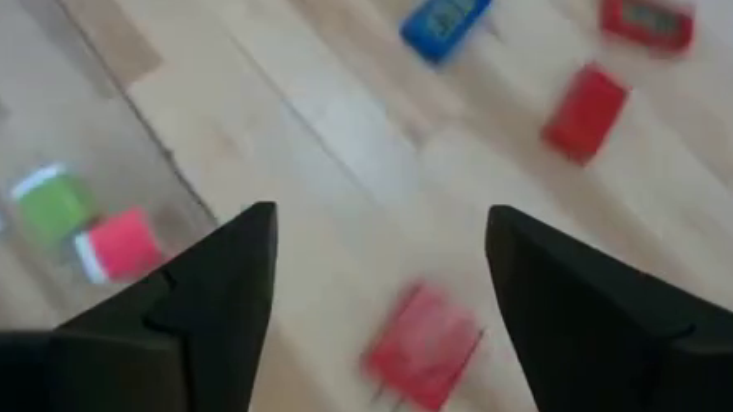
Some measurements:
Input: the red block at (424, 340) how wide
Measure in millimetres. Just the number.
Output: 49
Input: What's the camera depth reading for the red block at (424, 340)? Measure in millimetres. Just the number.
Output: 288
